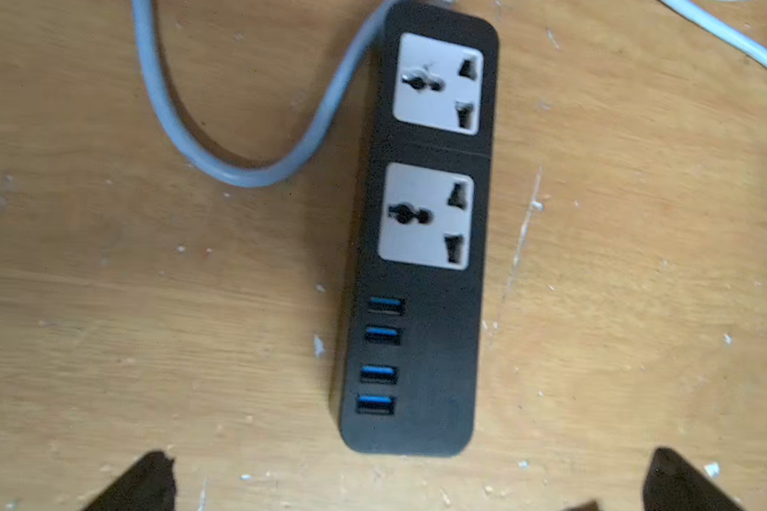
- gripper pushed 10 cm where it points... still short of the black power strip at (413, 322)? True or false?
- false
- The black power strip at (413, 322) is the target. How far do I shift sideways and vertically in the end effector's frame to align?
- right: 0.5 cm / down: 2.5 cm
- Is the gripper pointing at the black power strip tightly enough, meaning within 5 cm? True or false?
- true
